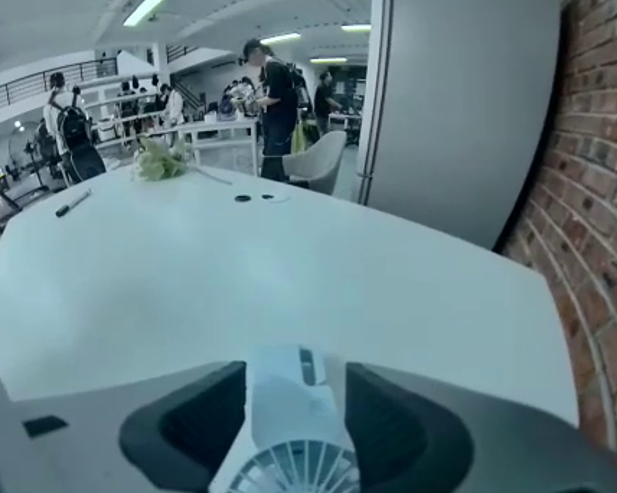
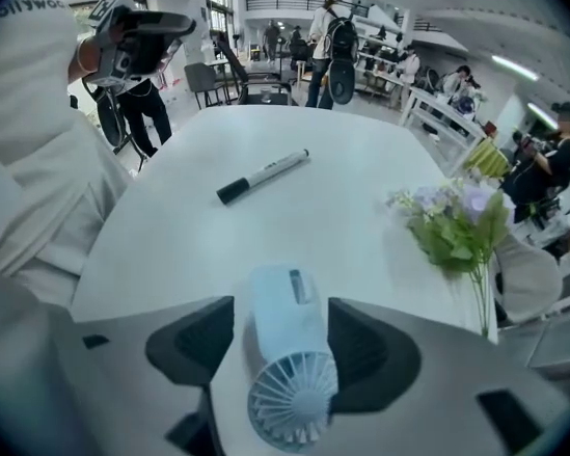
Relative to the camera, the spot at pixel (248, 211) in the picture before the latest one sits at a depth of 0.355 meters.
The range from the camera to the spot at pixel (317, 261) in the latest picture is 0.154 meters.
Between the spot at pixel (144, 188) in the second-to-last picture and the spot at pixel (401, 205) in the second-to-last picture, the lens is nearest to the spot at pixel (144, 188) in the second-to-last picture.
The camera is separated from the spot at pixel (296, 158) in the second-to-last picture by 1.209 meters.
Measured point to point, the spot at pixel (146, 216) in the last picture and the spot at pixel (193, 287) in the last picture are 0.128 meters apart.
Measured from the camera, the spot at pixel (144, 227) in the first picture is 0.306 meters away.
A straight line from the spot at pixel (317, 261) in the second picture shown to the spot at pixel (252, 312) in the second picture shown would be 0.077 meters long.
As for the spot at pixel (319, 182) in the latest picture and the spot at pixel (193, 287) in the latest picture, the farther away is the spot at pixel (319, 182) in the latest picture.
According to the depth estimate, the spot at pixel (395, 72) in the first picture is 0.545 meters from the camera.
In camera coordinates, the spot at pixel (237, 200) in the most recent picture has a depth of 0.189 meters.
